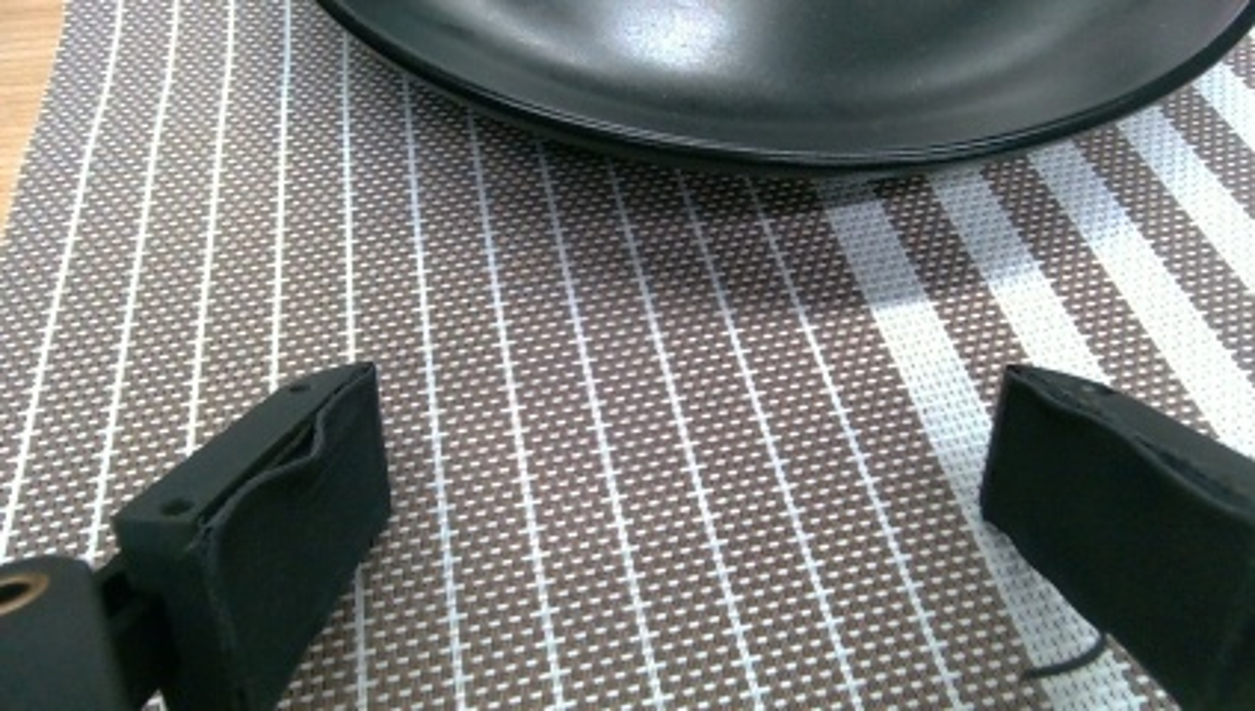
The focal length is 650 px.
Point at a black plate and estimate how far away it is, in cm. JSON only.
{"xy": [803, 84], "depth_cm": 13.2}
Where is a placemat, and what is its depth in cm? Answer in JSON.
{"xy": [691, 354], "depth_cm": 10.9}
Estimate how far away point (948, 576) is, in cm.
9.2
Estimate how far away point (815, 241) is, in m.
0.12
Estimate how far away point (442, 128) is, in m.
0.13
